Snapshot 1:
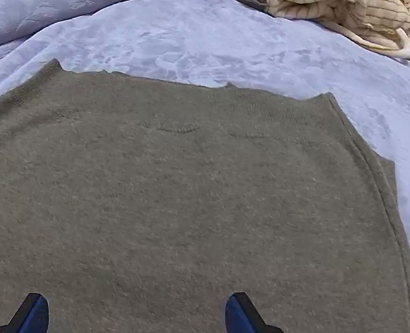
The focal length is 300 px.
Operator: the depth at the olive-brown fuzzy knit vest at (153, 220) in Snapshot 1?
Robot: 0.199 metres.
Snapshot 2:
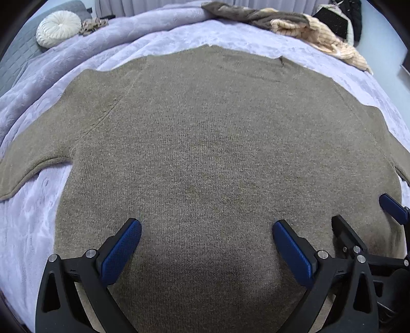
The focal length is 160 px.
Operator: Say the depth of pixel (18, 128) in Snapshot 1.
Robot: 0.251 metres.
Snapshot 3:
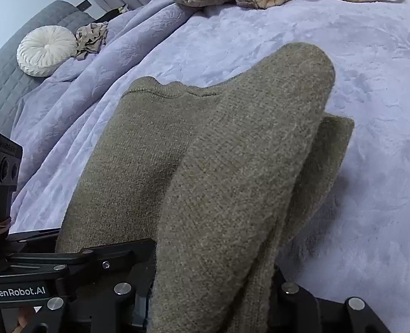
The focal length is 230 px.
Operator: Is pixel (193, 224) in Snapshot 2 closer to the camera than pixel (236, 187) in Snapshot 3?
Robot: Nope.
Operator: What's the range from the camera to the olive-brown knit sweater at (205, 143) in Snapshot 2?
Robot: 0.126 metres.
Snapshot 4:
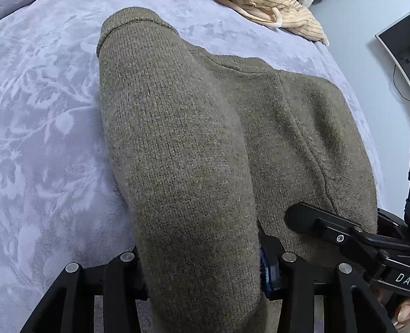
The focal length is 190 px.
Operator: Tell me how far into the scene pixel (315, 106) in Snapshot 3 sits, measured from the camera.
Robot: 0.079 metres.
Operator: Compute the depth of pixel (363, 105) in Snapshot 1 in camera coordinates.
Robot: 0.320 metres.
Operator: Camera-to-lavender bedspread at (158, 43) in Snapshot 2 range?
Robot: 0.203 metres.
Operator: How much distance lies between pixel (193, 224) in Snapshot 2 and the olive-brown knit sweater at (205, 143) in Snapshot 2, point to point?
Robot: 0.064 metres.
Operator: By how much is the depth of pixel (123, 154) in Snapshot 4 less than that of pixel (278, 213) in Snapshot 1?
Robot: 0.128 metres.
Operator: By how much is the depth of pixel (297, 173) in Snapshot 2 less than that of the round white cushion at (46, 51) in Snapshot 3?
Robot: 0.807 metres.
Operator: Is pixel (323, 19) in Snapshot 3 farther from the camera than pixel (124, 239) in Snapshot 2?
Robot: Yep.
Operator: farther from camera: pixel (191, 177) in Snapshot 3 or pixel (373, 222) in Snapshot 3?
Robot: Pixel (373, 222) in Snapshot 3.
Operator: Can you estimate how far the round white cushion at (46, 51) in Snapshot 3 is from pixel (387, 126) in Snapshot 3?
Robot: 1.421 metres.
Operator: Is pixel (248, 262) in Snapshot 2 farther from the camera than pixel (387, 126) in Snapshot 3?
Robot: Nope.
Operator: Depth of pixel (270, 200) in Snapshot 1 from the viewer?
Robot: 0.217 metres.
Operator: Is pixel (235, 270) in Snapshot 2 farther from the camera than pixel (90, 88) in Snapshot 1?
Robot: Nope.
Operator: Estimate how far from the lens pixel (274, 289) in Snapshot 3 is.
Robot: 0.077 metres.
